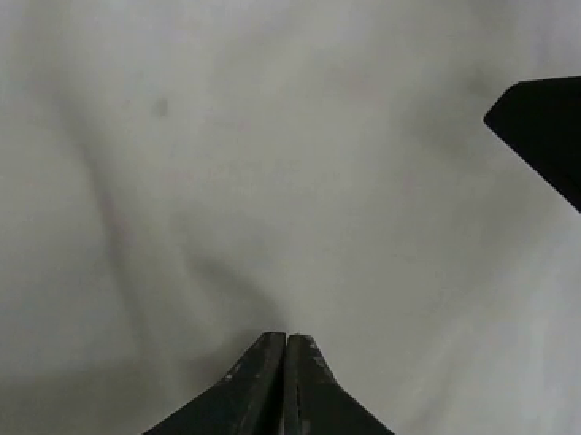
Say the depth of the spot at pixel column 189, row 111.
5.4 inches
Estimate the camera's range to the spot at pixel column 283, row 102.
6.0 inches
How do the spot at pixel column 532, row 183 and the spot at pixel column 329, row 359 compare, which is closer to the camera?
The spot at pixel column 329, row 359
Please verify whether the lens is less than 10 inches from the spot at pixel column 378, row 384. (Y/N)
Y
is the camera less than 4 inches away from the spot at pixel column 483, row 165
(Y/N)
N
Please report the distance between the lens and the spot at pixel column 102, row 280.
5.0 inches
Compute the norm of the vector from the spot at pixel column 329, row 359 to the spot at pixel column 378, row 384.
0.9 inches
